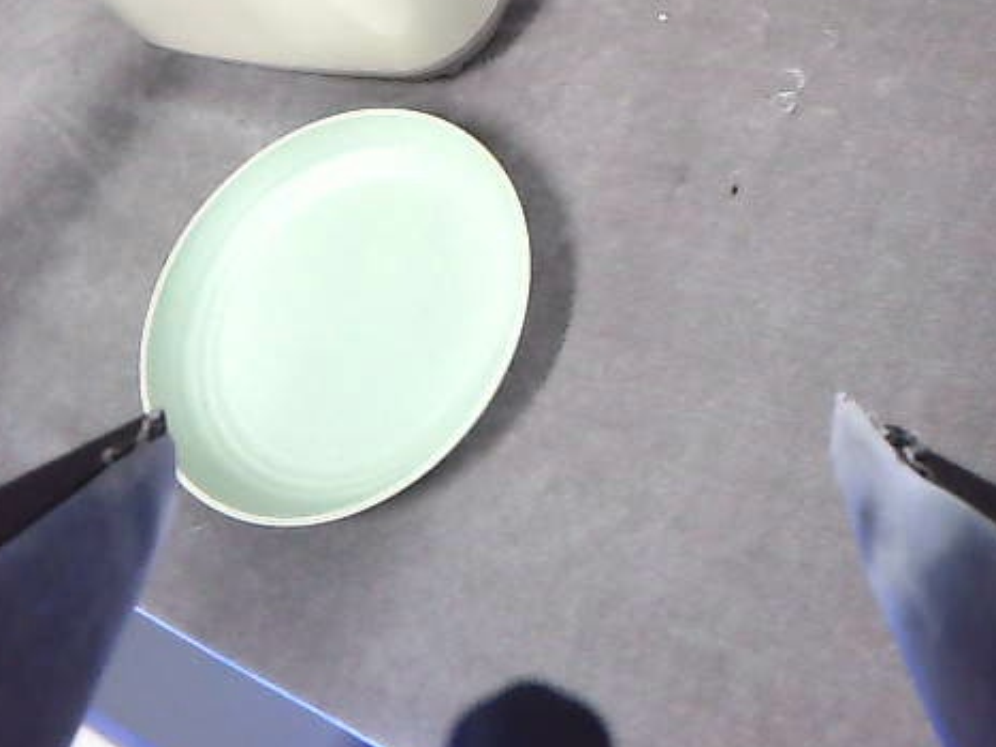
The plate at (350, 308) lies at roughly eighteen inches from the camera.
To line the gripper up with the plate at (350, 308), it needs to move three inches left.
